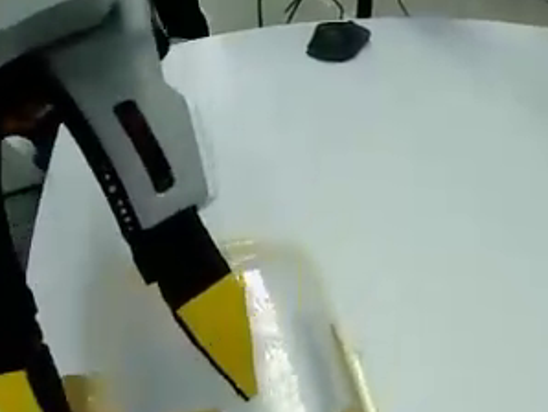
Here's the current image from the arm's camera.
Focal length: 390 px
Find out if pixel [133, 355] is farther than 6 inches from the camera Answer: Yes
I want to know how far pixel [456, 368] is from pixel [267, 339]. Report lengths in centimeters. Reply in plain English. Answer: The Euclidean distance from pixel [456, 368] to pixel [267, 339] measures 12.2 centimeters.
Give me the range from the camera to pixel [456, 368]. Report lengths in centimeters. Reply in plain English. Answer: Looking through the camera, pixel [456, 368] is about 20.7 centimeters away.
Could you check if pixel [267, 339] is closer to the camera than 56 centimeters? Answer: Yes
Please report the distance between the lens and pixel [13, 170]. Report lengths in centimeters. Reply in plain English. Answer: From the viewpoint of this photo, pixel [13, 170] is 32.4 centimeters away.
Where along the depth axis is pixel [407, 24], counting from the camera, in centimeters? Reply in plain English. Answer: The range from the camera to pixel [407, 24] is 53.5 centimeters.
